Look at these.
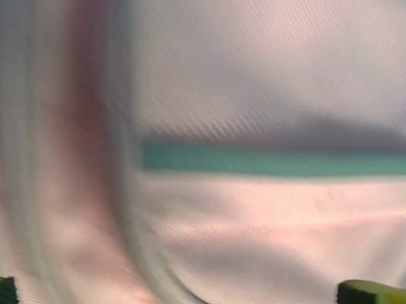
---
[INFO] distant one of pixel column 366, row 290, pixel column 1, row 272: Pixel column 1, row 272.
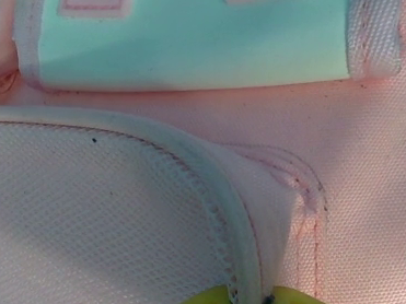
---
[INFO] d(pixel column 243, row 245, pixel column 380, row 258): 5 centimetres.
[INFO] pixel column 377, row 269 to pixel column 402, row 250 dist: 1 centimetre.
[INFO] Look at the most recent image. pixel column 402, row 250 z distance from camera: 11 centimetres.
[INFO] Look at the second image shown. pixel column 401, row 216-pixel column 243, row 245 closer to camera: Pixel column 243, row 245.
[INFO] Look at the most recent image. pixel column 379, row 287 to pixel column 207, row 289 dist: 6 centimetres.
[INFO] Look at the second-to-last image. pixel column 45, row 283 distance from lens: 17 centimetres.
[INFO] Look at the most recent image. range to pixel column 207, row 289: 9 centimetres.
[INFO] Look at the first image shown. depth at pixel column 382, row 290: 8 centimetres.
